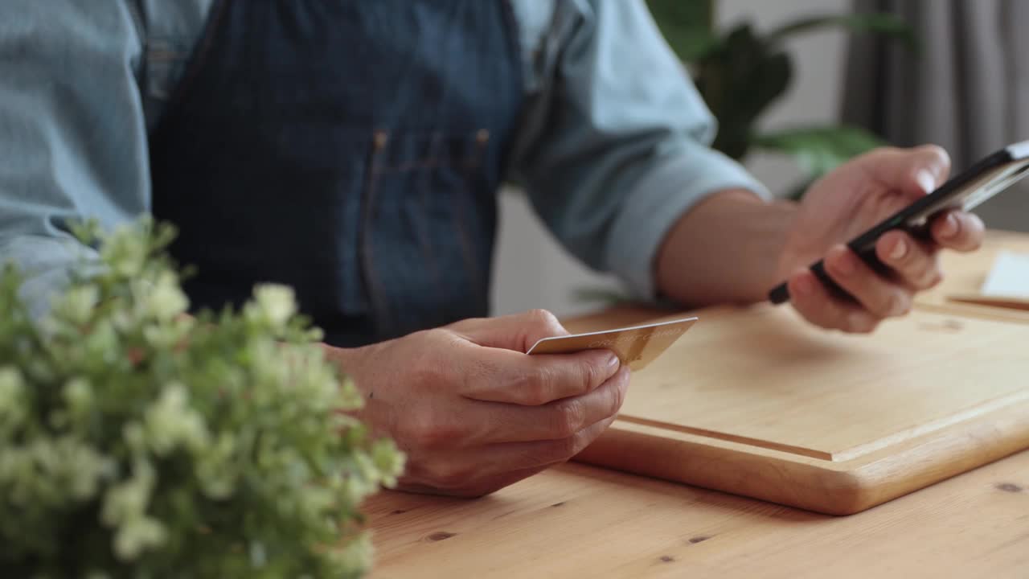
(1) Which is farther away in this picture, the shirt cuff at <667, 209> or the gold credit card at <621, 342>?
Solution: The shirt cuff
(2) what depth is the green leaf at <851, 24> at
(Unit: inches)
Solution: About 72.0 in
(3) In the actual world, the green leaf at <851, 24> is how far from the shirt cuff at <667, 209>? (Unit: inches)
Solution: About 30.0 in
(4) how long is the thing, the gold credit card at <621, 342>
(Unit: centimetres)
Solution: About 7.5 cm
